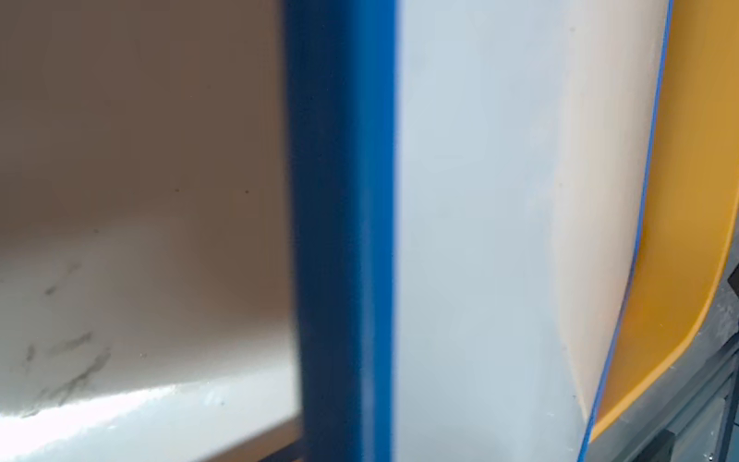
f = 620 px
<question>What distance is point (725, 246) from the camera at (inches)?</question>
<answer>11.4 in.</answer>
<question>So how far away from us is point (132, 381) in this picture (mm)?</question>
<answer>165 mm.</answer>
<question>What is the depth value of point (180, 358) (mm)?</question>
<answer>174 mm.</answer>
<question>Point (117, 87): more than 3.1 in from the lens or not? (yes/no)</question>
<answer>Yes.</answer>
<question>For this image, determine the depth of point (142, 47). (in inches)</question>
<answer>5.7 in.</answer>
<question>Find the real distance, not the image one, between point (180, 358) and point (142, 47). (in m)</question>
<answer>0.076 m.</answer>
